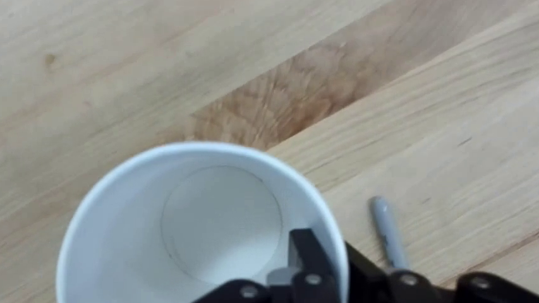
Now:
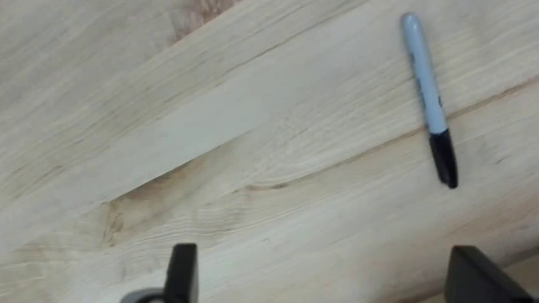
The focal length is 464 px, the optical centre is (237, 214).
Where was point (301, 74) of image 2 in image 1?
hidden
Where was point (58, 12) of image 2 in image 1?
out of view
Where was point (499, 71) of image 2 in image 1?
[462, 249]
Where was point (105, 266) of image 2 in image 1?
out of view
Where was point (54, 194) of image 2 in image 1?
out of view
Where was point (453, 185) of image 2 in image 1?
out of view
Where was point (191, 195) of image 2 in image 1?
out of view
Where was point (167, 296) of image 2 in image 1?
on the gripper
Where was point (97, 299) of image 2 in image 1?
out of view
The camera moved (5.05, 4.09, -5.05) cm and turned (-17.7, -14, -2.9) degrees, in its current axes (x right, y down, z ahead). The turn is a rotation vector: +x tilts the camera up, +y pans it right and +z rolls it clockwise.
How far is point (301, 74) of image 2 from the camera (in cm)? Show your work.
Same point in image 1: hidden, so can't triangulate
Estimated depth ≈ 34.1 cm
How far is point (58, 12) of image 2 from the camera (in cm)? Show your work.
Same point in image 1: out of view, so can't triangulate
Estimated depth ≈ 34.4 cm
